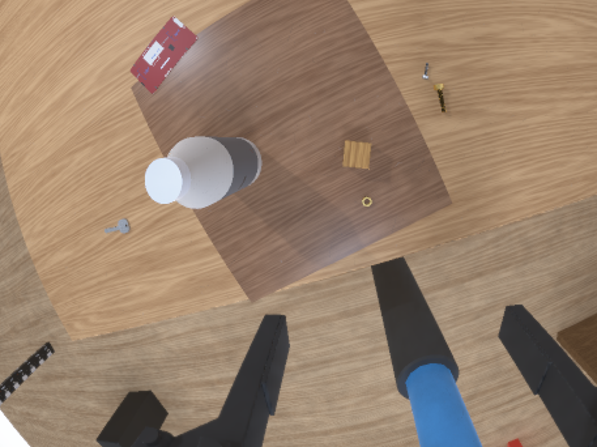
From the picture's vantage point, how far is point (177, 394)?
1.389 m

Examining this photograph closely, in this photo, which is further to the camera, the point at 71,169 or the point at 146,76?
the point at 71,169

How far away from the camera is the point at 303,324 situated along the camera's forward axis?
1174mm

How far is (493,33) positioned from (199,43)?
335 mm

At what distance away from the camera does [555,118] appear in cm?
27.4

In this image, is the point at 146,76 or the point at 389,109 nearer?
the point at 389,109

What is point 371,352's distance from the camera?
117.0 cm

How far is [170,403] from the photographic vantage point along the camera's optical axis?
4.659ft

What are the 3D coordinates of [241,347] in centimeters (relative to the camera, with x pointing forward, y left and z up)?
(124.3, 25.3, -51.1)

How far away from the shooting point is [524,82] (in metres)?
0.272

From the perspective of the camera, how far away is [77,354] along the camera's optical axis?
1.453 m

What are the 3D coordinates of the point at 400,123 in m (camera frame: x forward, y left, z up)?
(0.309, -0.105, 0.107)

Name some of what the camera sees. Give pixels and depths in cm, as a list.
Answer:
- block (357, 154): 29.9 cm
- bottle (203, 171): 21.7 cm
- bolt (440, 96): 28.8 cm
- card (162, 54): 32.2 cm
- key (120, 226): 38.2 cm

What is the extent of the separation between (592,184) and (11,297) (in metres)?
2.656

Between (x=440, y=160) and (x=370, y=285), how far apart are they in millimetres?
845

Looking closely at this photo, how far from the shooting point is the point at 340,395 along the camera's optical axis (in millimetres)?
1250

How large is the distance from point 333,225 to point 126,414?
160.6cm
